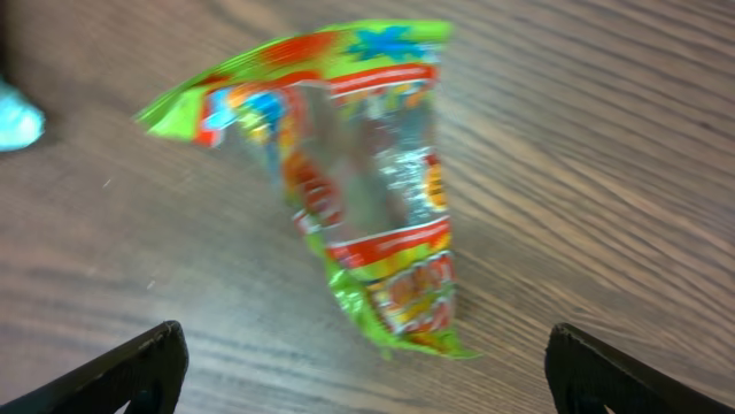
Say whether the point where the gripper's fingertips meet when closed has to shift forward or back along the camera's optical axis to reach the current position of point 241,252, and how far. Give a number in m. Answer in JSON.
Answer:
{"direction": "forward", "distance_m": 0.111}

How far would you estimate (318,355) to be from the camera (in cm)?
21.6

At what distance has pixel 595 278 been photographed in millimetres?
217

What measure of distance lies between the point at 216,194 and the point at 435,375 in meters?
0.164

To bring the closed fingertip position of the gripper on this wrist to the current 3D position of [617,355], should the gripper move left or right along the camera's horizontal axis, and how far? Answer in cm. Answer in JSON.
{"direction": "right", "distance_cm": 5.0}

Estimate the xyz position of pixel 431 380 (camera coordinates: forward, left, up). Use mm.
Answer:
(222, -40, -104)

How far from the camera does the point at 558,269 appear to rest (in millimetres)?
215

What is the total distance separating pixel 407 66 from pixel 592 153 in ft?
0.385

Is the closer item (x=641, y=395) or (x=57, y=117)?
(x=641, y=395)

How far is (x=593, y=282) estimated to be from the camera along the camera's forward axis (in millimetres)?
217

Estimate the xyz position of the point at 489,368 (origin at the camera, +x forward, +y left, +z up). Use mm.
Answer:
(222, -75, -98)

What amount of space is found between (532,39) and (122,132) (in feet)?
0.727

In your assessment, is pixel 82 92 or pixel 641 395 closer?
pixel 641 395

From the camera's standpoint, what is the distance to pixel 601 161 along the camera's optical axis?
0.207 metres

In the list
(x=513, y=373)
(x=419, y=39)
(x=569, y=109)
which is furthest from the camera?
(x=513, y=373)

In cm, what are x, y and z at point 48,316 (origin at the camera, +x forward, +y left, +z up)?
(20.6, 17.6, -6.2)

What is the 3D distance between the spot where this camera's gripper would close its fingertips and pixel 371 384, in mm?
145

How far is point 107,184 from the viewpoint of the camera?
0.197 meters

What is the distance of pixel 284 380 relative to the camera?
21.8 centimetres

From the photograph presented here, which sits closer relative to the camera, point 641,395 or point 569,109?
point 641,395

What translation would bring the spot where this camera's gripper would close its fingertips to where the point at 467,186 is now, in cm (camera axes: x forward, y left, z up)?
(11.1, -5.7, 4.5)

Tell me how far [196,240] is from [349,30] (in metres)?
0.135

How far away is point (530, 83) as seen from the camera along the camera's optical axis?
7.86 inches

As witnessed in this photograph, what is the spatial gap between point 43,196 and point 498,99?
249 mm

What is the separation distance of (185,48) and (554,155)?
0.204 meters

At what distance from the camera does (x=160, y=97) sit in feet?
0.630

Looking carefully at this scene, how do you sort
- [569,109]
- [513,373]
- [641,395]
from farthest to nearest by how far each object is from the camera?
[513,373] > [569,109] > [641,395]
